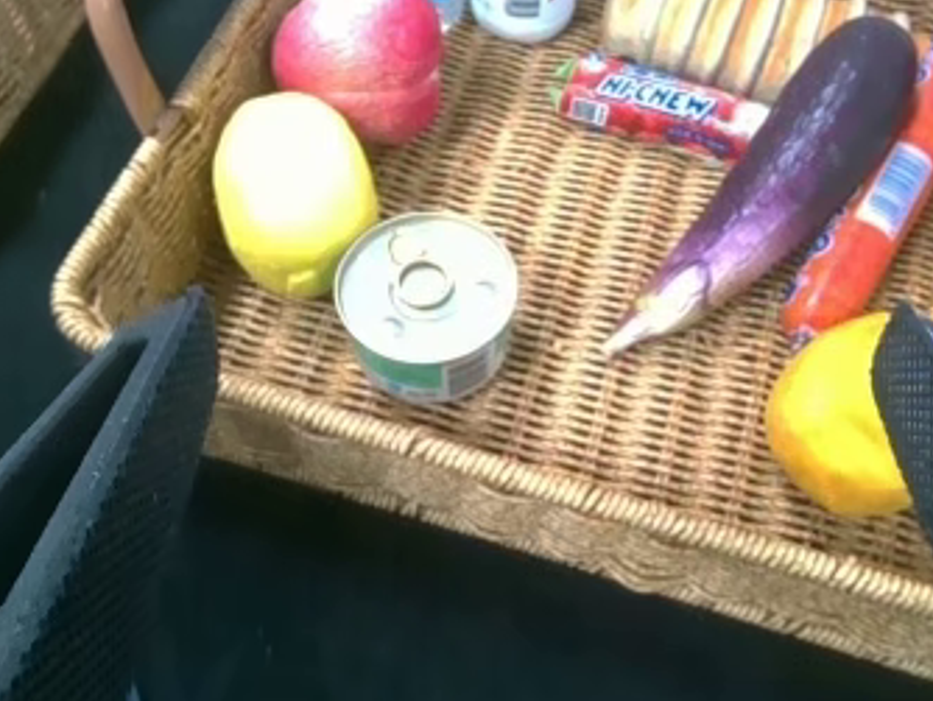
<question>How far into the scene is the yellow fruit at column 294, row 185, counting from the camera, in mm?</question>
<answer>The depth of the yellow fruit at column 294, row 185 is 334 millimetres.</answer>
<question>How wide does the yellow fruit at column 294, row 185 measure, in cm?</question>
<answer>To grasp the yellow fruit at column 294, row 185, the gripper must open about 5.9 centimetres.</answer>
